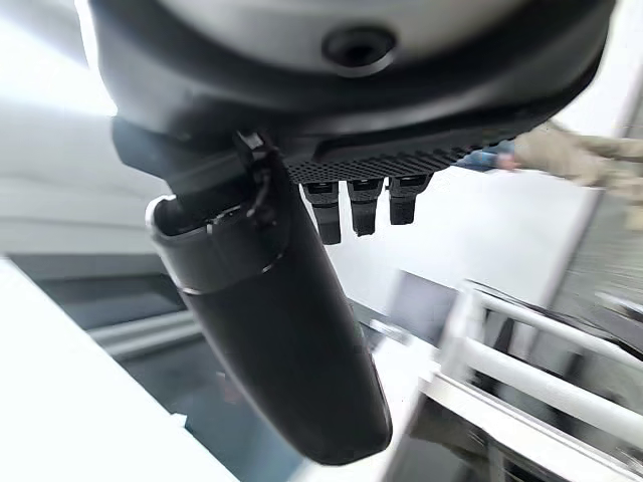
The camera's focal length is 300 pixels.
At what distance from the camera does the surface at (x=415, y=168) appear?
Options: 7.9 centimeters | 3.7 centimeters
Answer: 7.9 centimeters
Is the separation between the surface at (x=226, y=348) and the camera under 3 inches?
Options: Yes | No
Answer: Yes
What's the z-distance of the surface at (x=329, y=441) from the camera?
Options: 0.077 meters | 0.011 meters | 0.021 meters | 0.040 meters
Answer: 0.077 meters
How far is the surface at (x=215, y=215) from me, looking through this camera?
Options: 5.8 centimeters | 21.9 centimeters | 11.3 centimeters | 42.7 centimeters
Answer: 5.8 centimeters
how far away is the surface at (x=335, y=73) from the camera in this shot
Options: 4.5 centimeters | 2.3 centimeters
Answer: 4.5 centimeters
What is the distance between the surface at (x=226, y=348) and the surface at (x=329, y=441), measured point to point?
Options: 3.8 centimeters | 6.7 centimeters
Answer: 3.8 centimeters
